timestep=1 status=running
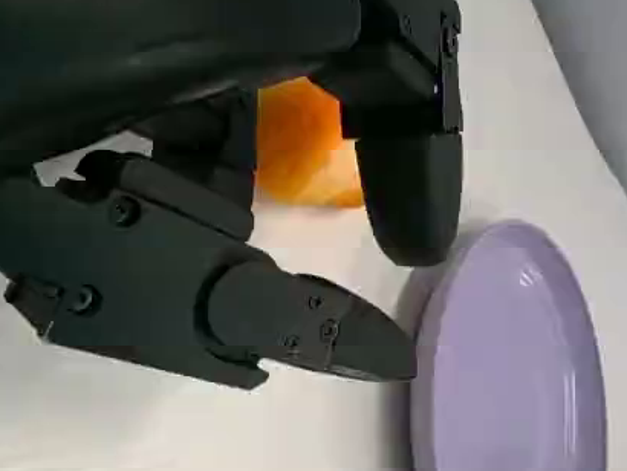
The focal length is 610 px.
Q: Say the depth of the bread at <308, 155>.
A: about 198 millimeters
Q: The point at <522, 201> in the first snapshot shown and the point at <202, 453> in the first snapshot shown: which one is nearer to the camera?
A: the point at <202, 453> in the first snapshot shown
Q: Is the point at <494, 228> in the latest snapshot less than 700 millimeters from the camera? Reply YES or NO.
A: YES
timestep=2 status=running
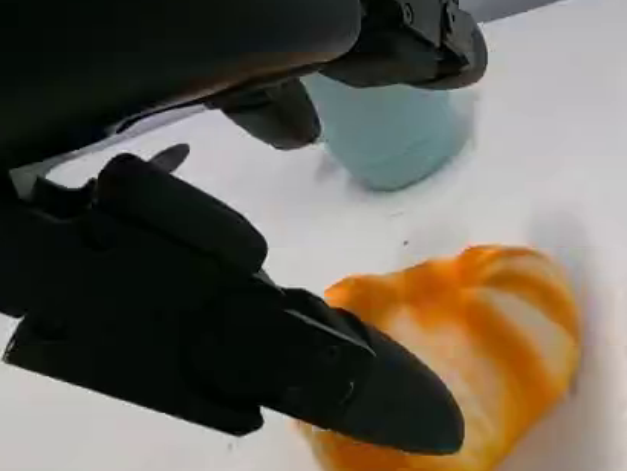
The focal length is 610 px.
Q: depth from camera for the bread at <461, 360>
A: about 176 millimeters
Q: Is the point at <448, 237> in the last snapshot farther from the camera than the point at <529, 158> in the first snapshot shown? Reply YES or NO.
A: NO
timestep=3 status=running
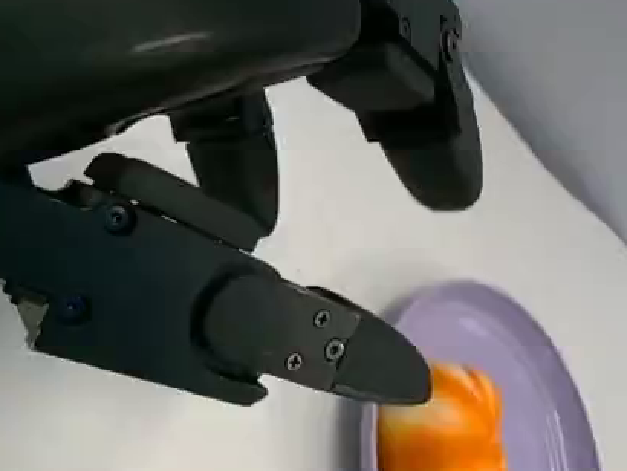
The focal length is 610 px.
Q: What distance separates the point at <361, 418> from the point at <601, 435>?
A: about 236 millimeters
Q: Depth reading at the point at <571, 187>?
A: about 561 millimeters
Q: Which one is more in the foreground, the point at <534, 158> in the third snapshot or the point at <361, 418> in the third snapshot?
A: the point at <361, 418> in the third snapshot
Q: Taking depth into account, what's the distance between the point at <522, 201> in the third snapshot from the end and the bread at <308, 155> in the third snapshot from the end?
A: about 235 millimeters
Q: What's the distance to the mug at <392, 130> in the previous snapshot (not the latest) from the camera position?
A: about 294 millimeters
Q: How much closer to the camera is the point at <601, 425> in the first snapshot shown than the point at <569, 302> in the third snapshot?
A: 105 millimeters
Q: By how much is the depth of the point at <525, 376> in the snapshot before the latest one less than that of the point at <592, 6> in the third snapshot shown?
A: 267 millimeters
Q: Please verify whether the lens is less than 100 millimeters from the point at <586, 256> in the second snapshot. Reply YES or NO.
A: NO
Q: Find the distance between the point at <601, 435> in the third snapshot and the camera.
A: about 434 millimeters
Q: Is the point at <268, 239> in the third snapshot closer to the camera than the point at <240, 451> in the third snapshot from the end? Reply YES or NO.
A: NO
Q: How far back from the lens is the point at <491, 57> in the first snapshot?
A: about 384 millimeters
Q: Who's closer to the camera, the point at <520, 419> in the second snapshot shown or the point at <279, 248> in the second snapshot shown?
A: the point at <520, 419> in the second snapshot shown
